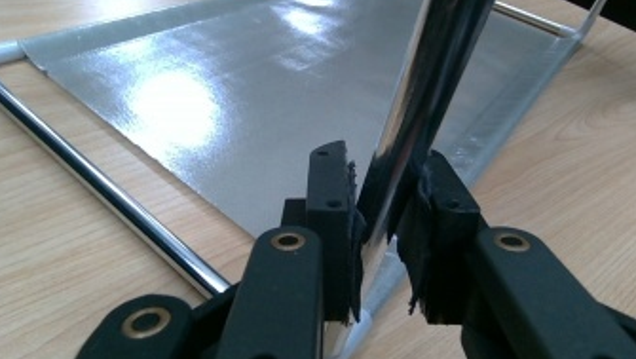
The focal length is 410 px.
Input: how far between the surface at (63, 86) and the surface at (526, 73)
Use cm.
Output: Roughly 35.6 cm in a straight line.
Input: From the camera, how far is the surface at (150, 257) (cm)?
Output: The depth is 16.8 cm.
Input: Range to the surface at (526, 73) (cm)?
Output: 35.7 cm from the camera.
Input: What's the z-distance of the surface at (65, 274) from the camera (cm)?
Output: The camera is 15.6 cm from the surface at (65, 274).
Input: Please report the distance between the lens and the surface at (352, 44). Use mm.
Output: I'd estimate 343 mm.
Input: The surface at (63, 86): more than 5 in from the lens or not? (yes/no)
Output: yes
